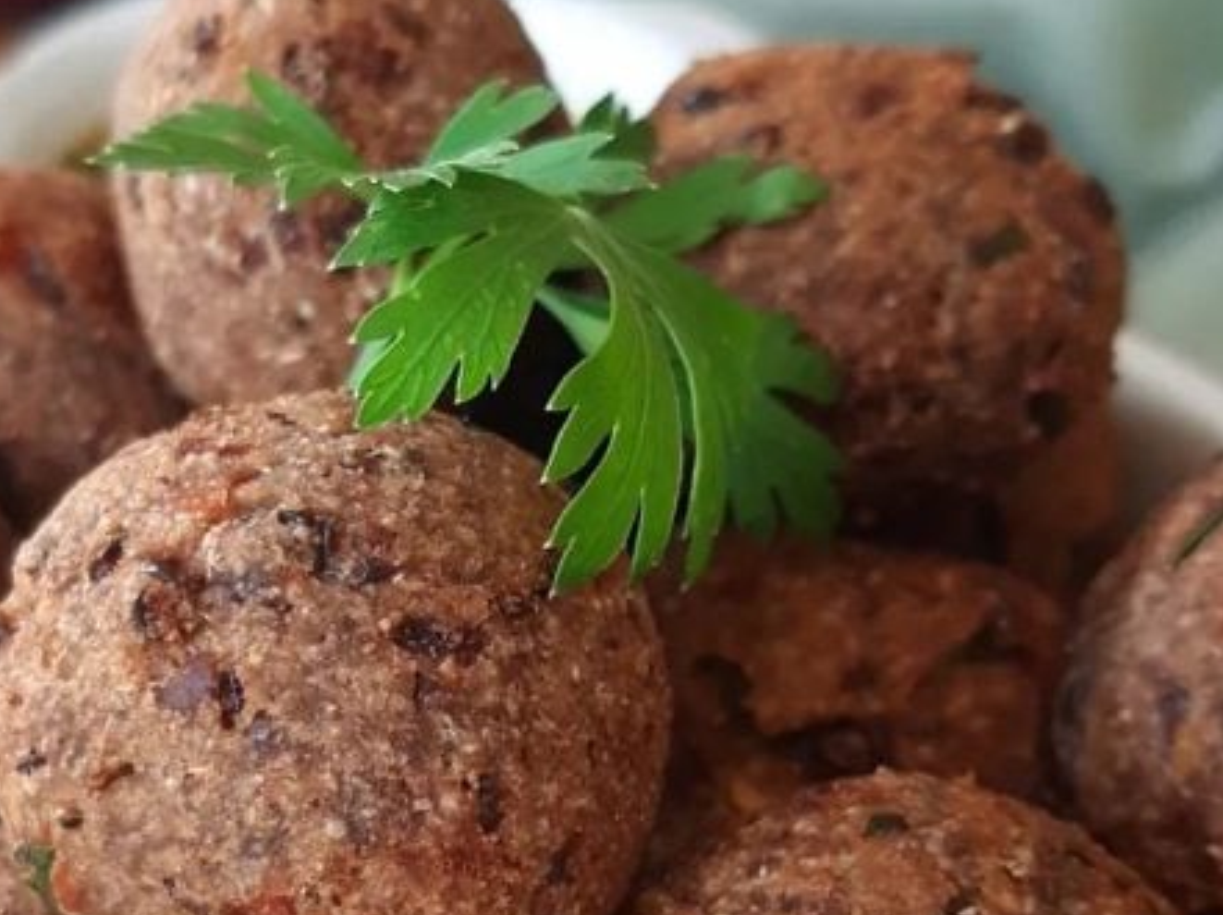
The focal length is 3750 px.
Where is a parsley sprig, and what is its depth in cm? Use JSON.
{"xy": [580, 264], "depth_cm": 25.7}
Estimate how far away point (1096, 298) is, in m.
0.270
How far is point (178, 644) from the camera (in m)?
0.233
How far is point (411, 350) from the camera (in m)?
0.239
